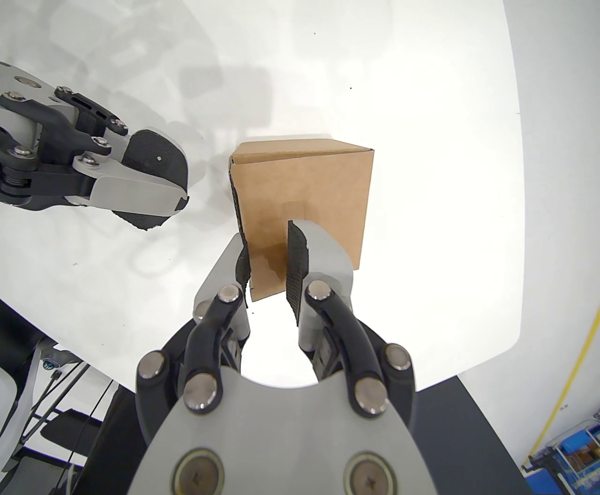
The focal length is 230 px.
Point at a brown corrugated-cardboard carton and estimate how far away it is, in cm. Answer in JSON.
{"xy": [319, 181], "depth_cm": 12.7}
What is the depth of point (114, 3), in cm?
13.8
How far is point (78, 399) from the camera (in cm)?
140.5
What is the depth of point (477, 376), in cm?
156.8
